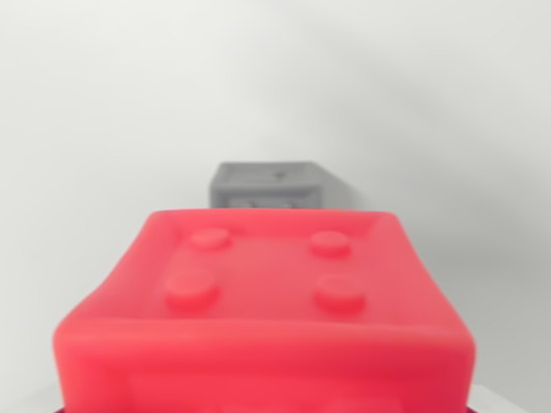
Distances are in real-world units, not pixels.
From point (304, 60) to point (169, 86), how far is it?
0.07 meters

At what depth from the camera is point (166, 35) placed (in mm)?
280

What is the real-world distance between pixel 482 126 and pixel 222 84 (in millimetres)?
146

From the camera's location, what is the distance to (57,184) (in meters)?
0.30

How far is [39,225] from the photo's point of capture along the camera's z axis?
30.9cm

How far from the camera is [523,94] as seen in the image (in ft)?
0.94

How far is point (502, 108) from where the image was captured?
0.29m

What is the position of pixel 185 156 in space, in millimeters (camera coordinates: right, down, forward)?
(-51, -28, 297)

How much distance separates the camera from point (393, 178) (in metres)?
0.30

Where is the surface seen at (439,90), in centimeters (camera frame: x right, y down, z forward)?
(9.0, -6.3, 28.6)

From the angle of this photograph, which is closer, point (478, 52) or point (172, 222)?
point (172, 222)

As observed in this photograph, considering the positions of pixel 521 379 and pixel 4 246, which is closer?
pixel 4 246

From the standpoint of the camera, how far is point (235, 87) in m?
0.29

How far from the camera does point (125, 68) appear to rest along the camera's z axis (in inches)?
11.19

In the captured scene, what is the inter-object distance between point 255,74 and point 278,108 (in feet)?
0.07

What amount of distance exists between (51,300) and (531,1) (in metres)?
0.32

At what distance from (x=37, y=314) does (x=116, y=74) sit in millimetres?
157

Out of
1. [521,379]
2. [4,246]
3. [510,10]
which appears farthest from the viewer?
[521,379]

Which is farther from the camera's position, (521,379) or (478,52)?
(521,379)

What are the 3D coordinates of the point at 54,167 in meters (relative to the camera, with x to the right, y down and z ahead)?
(-0.125, -0.022, 0.300)

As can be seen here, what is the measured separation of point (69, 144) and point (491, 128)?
0.24 m

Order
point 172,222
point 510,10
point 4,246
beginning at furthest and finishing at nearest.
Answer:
point 4,246 > point 510,10 > point 172,222

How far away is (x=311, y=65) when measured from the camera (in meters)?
0.28
